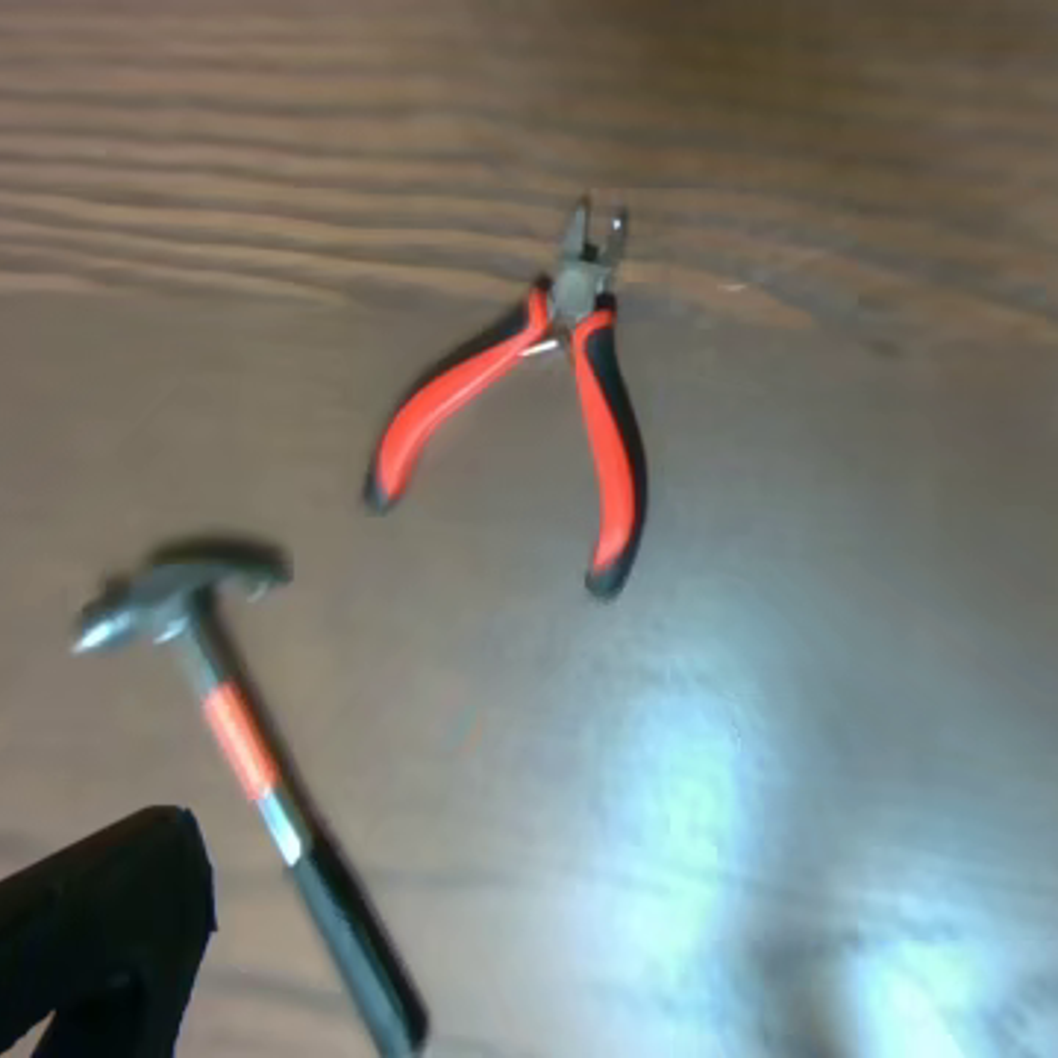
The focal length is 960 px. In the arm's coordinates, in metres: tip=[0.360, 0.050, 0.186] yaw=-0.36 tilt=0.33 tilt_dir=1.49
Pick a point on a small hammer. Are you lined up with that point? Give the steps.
Small hammer: pixel (245, 777)
Spot straight below the gripper: (732, 554)
Gap right in the image ≈ -0.156 m
Gap up in the image ≈ -0.077 m
Image right, in the arm's axes = (cos(yaw), sin(yaw)) = (cos(-0.36), sin(-0.36)) = (0.936, -0.352)
Image up, in the arm's axes = (-sin(yaw), cos(yaw)) = (0.352, 0.936)
Move = gap right × image right + gap up × image up = -0.156 × (0.936, -0.352) + (-0.077) × (0.352, 0.936) = (-0.173, -0.017) m
Goal = tip + move = (0.360, 0.050) + (-0.173, -0.017) = (0.187, 0.033) m
Length of the move = √((-0.173)² + (-0.017)²) = 0.174 m
Lined up (within 0.02 m)? 0.174 ≥ 0.02, so no
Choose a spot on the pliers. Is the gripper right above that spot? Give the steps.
Pliers: pixel (580, 295)
Spot straight below the gripper: (732, 554)
Gap right in the image ≈ -0.044 m
Gap up in the image ≈ 0.074 m
Image right, in the arm's axes = (cos(yaw), sin(yaw)) = (cos(-0.36), sin(-0.36)) = (0.936, -0.352)
Image up, in the arm's axes = (-sin(yaw), cos(yaw)) = (0.352, 0.936)
Move = gap right × image right + gap up × image up = -0.044 × (0.936, -0.352) + 0.074 × (0.352, 0.936) = (-0.015, 0.085) m
Goal = tip + move = (0.360, 0.050) + (-0.015, 0.085) = (0.345, 0.135) m
Length of the move = √((-0.015)² + 0.085²) = 0.086 m
Lined up (within 0.02 m)? 0.086 ≥ 0.02, so no
